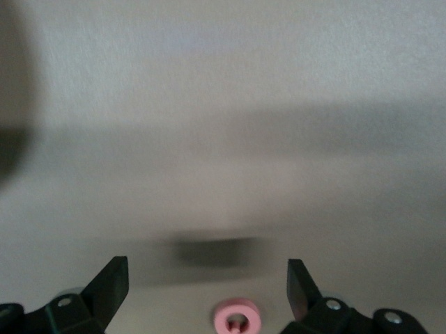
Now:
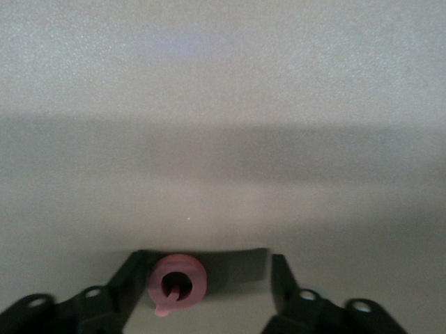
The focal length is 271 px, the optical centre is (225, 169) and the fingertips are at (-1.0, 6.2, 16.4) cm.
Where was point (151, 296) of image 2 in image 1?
[217, 330]
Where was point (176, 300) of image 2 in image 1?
[237, 333]
